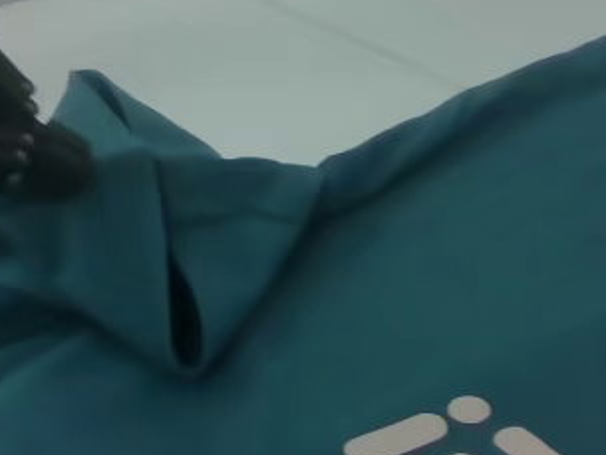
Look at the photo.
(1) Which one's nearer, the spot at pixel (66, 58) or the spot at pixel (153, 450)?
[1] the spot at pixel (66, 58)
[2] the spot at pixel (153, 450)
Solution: [2] the spot at pixel (153, 450)
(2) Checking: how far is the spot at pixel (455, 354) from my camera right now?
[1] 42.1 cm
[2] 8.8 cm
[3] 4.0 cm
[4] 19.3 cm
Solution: [1] 42.1 cm
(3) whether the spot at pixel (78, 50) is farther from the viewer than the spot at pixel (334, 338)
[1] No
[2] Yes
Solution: [2] Yes
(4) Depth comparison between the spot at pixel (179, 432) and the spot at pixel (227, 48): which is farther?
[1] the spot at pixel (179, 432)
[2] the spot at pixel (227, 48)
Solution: [2] the spot at pixel (227, 48)
